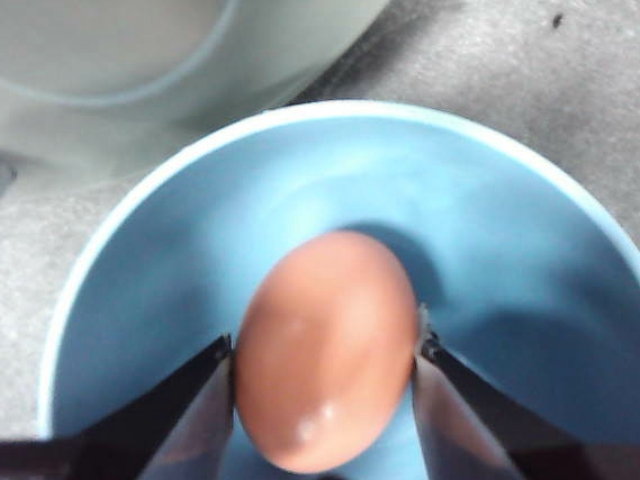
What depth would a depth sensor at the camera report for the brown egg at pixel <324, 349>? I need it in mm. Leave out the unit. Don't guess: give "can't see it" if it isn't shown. 109
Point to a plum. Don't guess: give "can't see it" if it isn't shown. can't see it
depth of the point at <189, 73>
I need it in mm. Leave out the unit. 93
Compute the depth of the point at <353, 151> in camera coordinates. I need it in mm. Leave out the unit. 110
